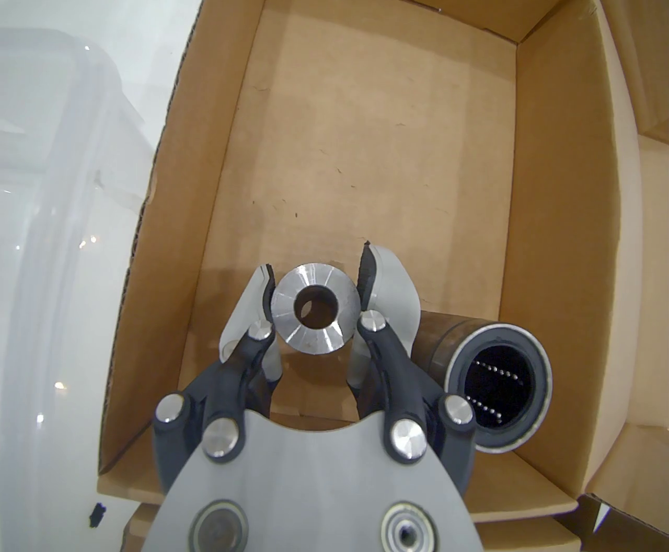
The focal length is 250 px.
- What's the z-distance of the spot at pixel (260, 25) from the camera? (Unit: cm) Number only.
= 16.1
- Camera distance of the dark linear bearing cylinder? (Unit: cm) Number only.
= 10.8
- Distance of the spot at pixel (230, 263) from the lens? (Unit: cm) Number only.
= 15.1
